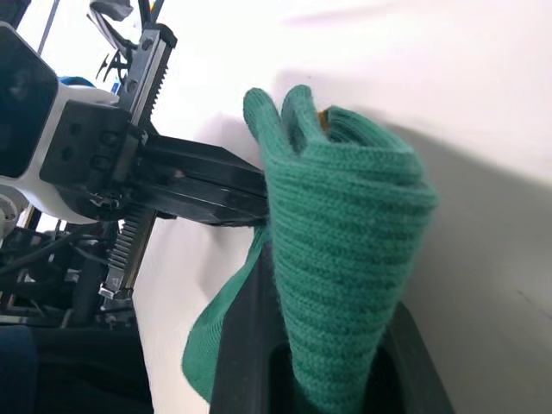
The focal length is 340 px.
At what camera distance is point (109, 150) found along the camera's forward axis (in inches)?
5.11

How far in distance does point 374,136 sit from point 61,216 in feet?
0.437

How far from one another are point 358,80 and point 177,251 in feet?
0.517

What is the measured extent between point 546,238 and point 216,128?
194 mm

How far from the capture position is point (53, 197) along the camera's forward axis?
13.5 centimetres

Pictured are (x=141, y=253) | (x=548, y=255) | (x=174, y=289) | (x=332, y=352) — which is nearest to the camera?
(x=332, y=352)

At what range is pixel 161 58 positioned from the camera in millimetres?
148

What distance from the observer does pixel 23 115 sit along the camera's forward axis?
11.7 centimetres

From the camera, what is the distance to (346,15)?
0.152 m

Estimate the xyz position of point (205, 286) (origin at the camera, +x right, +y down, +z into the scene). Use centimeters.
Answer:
(-3.8, 4.5, 18.5)

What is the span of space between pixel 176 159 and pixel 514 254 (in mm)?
114

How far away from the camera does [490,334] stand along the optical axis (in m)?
0.078

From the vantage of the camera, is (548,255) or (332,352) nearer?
(332,352)

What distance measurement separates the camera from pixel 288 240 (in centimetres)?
5.5

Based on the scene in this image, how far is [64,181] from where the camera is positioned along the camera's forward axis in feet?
0.419

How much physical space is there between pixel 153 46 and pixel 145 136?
0.133 feet

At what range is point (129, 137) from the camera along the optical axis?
133 mm

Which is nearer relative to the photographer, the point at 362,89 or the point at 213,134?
the point at 362,89

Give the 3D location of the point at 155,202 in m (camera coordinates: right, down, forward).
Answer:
(-0.049, -0.001, 0.138)

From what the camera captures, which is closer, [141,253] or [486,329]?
[486,329]

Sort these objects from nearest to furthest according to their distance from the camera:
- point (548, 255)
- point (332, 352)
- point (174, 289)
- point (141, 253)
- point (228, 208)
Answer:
point (332, 352), point (548, 255), point (228, 208), point (141, 253), point (174, 289)

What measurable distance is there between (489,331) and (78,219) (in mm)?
153

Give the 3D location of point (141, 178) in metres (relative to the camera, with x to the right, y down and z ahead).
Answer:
(-0.055, -0.011, 0.138)
